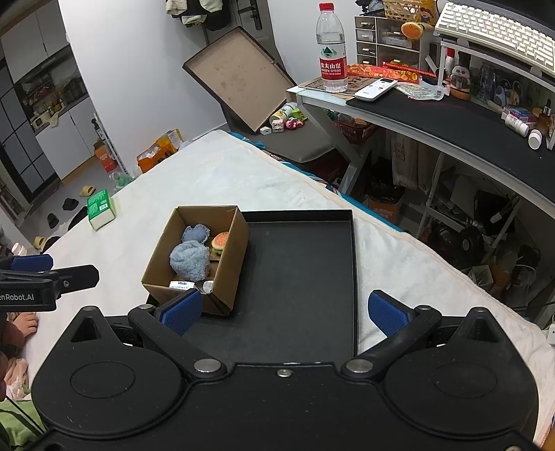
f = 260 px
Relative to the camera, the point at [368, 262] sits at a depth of 47.6 cm.
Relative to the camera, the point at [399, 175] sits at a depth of 79.6 cm.
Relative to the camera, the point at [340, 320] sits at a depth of 41.5 cm.
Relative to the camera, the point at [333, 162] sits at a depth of 87.4 cm.
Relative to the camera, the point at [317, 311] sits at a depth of 43.3 cm.
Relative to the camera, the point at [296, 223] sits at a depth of 57.3 cm.
